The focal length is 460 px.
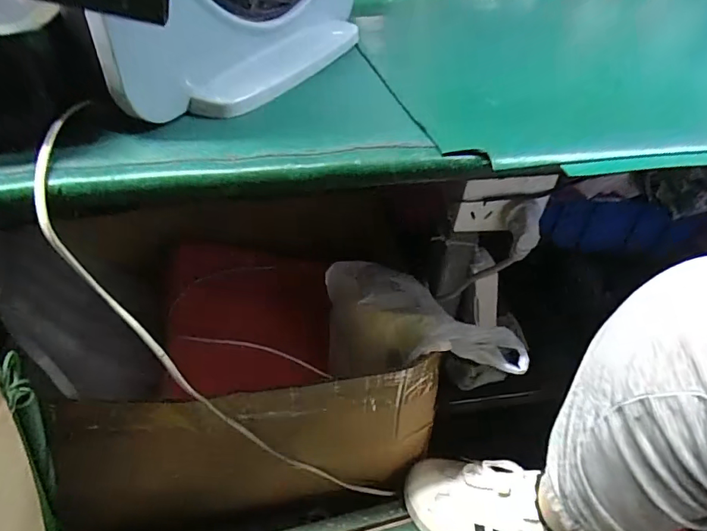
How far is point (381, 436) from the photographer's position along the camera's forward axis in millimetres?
547

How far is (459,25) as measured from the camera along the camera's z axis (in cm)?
76.4

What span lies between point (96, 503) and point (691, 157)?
678 mm

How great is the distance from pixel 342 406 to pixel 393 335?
0.093 meters

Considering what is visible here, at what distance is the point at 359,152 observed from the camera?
31.5cm

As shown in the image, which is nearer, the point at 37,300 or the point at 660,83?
the point at 37,300

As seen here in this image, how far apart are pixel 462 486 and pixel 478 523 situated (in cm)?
4.3

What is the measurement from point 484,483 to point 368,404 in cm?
18.9

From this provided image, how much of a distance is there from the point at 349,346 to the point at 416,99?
57.7 cm

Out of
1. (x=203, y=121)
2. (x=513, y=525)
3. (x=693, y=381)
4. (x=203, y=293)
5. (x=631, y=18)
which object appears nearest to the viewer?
(x=693, y=381)

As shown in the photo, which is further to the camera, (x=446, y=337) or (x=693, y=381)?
(x=446, y=337)

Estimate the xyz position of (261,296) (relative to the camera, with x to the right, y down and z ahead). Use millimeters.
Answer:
(-130, 44, 652)

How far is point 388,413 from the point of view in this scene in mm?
519

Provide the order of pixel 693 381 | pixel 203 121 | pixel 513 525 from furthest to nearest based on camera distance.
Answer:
pixel 513 525, pixel 203 121, pixel 693 381

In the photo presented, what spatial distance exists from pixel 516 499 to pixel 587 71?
0.863 m

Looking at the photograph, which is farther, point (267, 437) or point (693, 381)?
point (267, 437)

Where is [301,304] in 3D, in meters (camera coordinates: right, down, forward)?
(-0.075, 0.056, 0.661)

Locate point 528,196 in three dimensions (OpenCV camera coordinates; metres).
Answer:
(0.158, -0.062, 0.414)

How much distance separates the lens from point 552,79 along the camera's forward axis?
0.956m

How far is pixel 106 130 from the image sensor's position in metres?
0.333

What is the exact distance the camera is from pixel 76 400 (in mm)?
423

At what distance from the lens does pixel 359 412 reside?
501 mm

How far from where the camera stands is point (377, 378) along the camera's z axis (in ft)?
1.527
